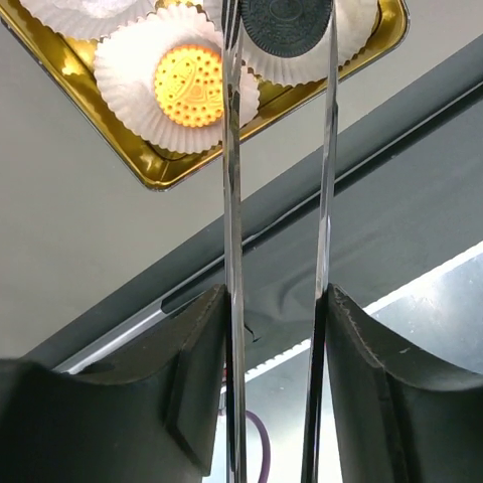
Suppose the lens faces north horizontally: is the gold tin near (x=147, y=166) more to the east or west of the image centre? west
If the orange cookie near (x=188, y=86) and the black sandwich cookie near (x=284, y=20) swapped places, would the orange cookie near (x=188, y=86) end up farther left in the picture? no
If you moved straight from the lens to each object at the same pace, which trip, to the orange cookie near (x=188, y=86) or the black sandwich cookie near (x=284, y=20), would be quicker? the black sandwich cookie
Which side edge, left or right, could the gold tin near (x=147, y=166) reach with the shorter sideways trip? left
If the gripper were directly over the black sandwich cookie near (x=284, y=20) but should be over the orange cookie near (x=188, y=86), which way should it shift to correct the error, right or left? left
